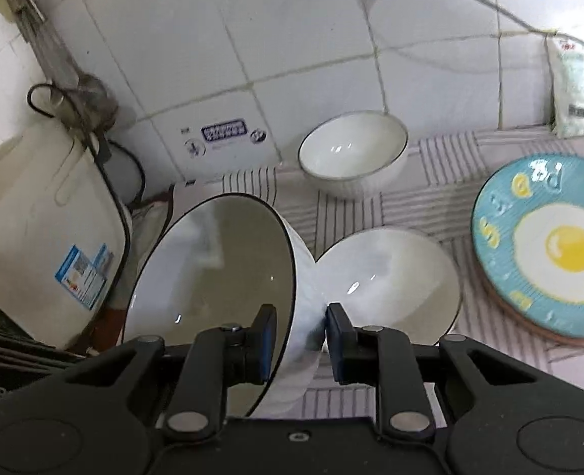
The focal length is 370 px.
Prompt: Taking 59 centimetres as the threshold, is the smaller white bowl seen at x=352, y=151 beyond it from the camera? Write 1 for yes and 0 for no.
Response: 0

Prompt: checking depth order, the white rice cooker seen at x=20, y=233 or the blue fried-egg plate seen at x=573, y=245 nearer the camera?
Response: the blue fried-egg plate

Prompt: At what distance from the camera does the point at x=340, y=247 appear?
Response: 31 centimetres

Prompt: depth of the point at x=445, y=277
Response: 27 centimetres

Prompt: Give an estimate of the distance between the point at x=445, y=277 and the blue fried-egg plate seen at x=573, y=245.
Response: 13 centimetres

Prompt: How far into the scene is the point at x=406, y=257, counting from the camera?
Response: 30 centimetres

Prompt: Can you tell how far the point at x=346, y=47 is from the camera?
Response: 38 centimetres

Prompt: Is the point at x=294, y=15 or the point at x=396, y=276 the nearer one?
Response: the point at x=396, y=276

